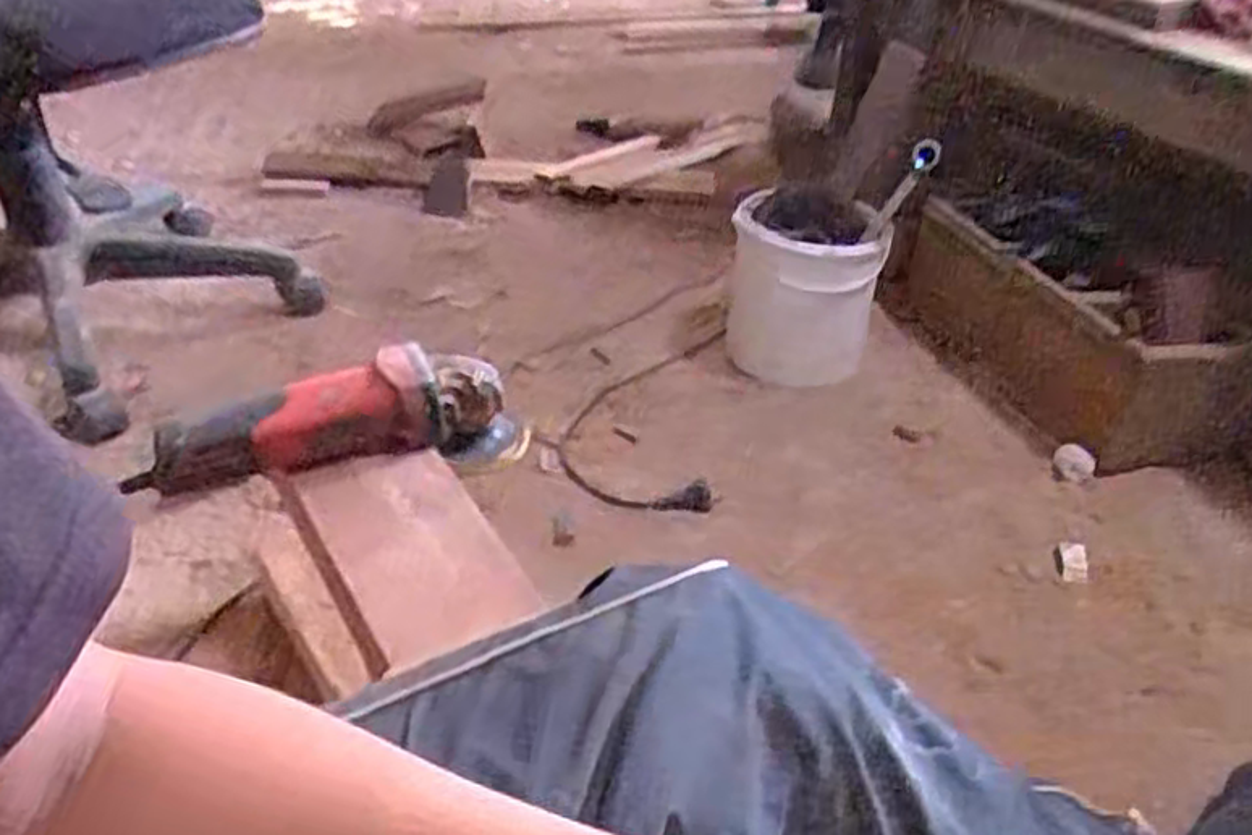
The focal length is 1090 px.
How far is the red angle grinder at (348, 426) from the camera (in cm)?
87.5
